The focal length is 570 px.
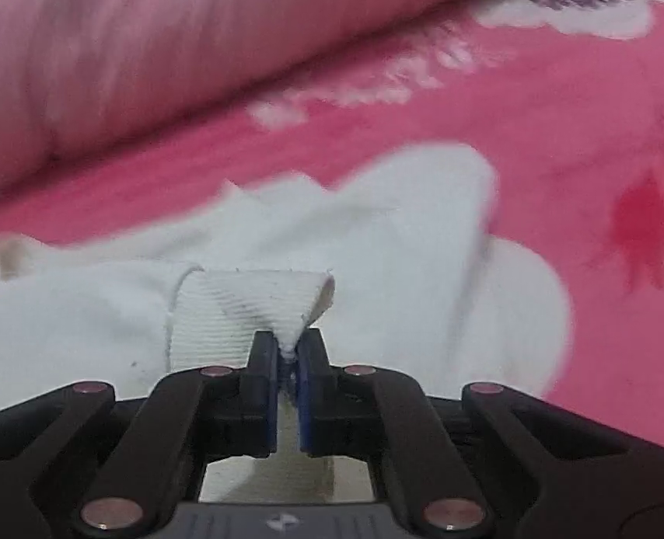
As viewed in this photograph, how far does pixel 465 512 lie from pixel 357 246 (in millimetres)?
220

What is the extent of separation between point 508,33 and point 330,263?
282 millimetres

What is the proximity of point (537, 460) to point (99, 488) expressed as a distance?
5.4cm

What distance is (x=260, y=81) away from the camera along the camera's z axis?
1.450ft

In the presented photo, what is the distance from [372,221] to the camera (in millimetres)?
283

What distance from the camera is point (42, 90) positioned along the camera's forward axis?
1.230ft

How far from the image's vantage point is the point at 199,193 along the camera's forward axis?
372 millimetres

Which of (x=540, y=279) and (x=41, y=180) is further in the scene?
(x=41, y=180)

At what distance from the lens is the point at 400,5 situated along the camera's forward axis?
1.418ft

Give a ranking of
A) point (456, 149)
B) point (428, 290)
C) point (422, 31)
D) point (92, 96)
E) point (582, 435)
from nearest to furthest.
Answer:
1. point (582, 435)
2. point (428, 290)
3. point (456, 149)
4. point (92, 96)
5. point (422, 31)

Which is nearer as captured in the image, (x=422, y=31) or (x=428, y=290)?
(x=428, y=290)

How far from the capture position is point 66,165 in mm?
445

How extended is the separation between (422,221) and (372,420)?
196mm

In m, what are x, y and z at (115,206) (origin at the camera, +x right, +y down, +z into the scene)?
(-0.152, -0.043, 0.386)

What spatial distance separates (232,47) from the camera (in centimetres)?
39.9

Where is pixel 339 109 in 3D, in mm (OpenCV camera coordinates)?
(6, -112, 399)

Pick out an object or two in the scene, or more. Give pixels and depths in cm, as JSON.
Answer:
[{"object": "white garment", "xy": [23, 340], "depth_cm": 25.3}]

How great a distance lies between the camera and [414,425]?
0.08m
